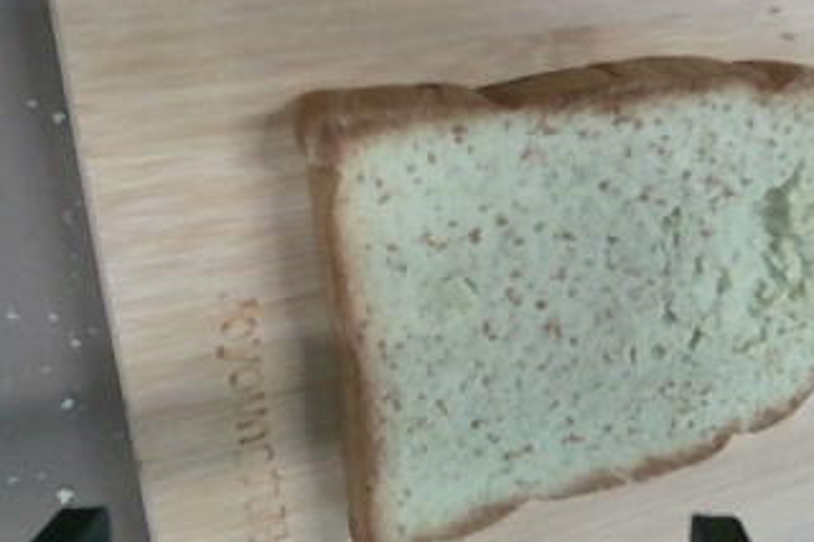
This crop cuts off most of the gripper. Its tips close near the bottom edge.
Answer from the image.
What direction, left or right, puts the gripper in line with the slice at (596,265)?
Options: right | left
right
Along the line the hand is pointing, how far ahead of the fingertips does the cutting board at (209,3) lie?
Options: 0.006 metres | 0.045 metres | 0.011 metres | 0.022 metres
0.045 metres
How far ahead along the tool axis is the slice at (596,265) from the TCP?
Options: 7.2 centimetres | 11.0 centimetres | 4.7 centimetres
7.2 centimetres
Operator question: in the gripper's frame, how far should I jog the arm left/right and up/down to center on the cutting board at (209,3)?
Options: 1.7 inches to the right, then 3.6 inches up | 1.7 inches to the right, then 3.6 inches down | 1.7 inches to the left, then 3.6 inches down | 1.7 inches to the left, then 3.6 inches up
1.7 inches to the left, then 3.6 inches up
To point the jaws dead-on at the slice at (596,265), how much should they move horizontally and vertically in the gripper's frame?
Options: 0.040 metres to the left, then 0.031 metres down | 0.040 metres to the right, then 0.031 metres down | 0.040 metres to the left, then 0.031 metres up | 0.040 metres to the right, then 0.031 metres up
0.040 metres to the right, then 0.031 metres up
